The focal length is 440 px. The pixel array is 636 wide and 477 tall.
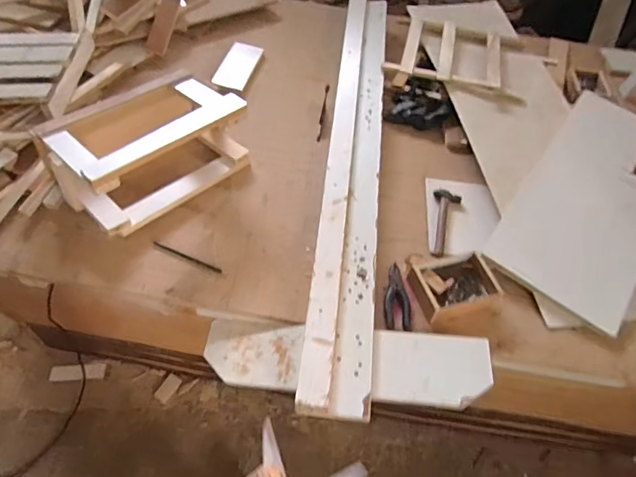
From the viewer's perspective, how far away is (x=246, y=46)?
1.261m

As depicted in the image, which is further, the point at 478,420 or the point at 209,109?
the point at 478,420

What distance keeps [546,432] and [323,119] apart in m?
1.170

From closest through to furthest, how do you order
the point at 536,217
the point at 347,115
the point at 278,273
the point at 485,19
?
the point at 278,273 < the point at 536,217 < the point at 347,115 < the point at 485,19

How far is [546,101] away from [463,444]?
3.418 ft

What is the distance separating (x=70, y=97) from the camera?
1018 millimetres

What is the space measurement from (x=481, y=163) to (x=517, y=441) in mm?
896

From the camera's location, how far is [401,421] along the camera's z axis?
138.5 centimetres

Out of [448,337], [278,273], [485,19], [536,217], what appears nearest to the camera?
[448,337]

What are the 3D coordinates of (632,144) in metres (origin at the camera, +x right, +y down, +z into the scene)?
(0.791, -0.237, 1.147)

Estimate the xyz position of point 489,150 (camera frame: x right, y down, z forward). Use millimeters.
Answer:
(414, -214, 1086)

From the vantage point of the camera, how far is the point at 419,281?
2.827ft

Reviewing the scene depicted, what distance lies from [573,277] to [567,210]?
173mm

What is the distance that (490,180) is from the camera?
104.4cm

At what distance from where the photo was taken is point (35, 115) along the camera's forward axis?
0.966 metres

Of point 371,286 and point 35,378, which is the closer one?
point 371,286

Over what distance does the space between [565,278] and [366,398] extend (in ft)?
1.550

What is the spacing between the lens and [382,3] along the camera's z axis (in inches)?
55.63

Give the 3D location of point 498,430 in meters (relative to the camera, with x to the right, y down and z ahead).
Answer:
(0.559, 0.596, 1.398)

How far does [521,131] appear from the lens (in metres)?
1.099

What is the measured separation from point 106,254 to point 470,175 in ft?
2.704

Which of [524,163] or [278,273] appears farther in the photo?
[524,163]

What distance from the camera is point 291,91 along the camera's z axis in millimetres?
1231
